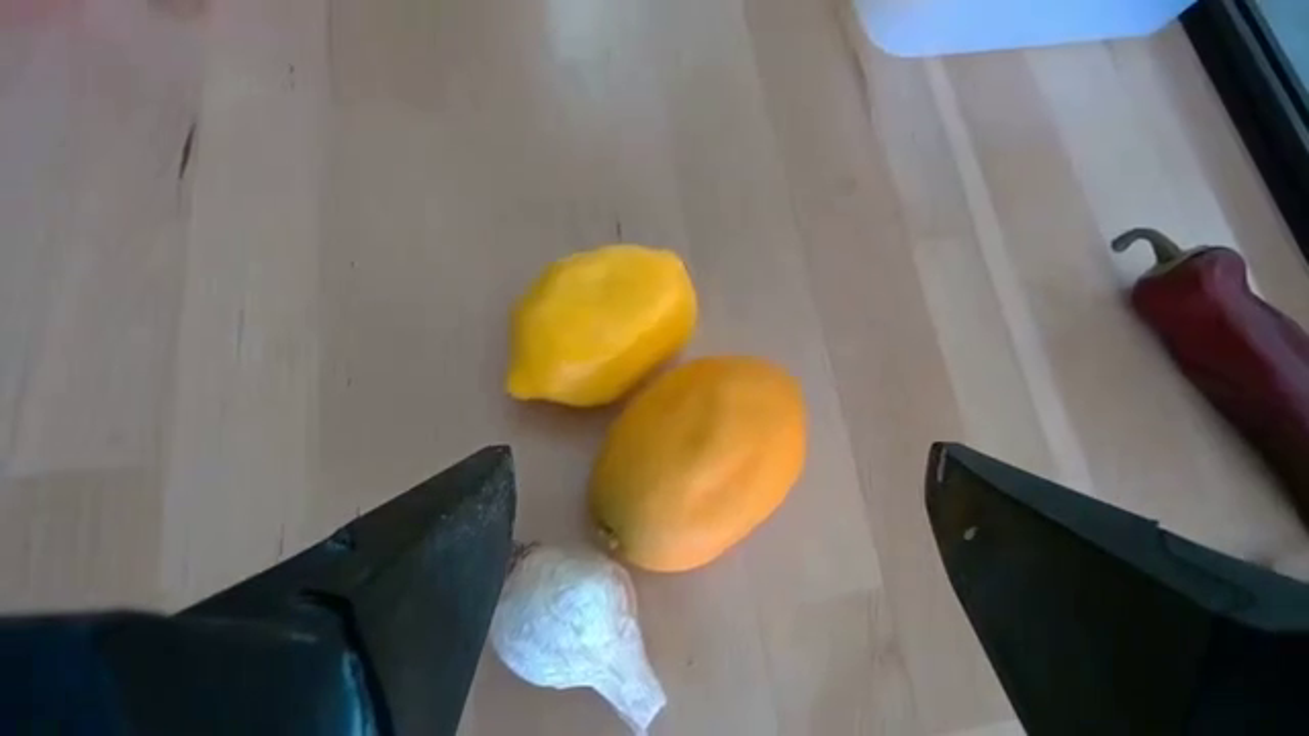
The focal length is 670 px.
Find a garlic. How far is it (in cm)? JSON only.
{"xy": [565, 630], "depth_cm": 17.9}
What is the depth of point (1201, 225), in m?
0.304
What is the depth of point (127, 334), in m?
0.228
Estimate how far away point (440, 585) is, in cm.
7.9
